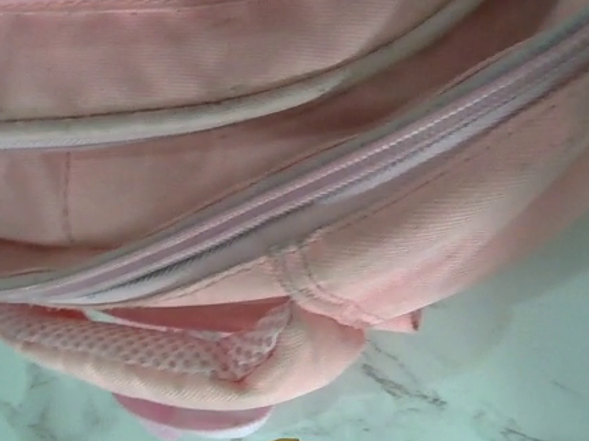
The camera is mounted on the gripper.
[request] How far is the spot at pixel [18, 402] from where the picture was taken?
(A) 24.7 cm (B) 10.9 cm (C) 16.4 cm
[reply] A
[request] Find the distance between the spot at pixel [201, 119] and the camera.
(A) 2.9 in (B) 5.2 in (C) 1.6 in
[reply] B
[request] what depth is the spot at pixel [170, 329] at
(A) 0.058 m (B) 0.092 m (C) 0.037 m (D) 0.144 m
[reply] D
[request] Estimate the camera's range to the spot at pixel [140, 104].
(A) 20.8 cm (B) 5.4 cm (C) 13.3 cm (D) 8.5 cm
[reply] C
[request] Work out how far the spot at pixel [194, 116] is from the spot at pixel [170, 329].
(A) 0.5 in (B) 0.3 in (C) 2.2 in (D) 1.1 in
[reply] C
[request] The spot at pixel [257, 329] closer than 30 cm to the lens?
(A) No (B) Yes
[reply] B
